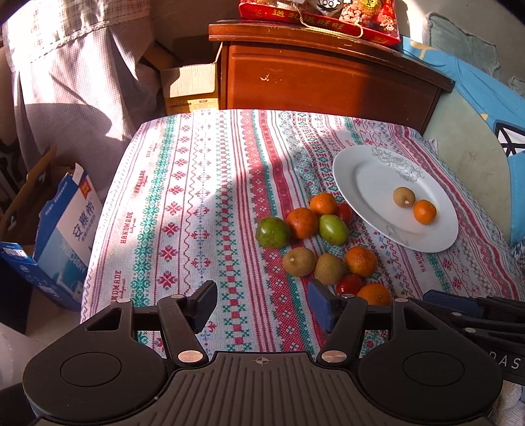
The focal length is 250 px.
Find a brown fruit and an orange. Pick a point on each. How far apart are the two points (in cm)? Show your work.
Brown fruit: at (299, 261), depth ≈ 20.4 cm
Orange: at (361, 262), depth ≈ 20.7 cm
Difference in the image plane ≈ 5.8 cm
Depth difference = 20.7 - 20.4 = 0.3 cm
Straight-line distance = √(difference in the image plane² + depth difference²) = √(5.8² + 0.3²) = 5.8 cm
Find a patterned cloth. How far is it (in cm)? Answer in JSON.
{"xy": [196, 181], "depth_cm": 28.8}
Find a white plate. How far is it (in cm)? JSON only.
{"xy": [367, 173], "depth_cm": 32.5}
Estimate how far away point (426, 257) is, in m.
0.243
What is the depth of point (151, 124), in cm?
35.6
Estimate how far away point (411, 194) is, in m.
0.274
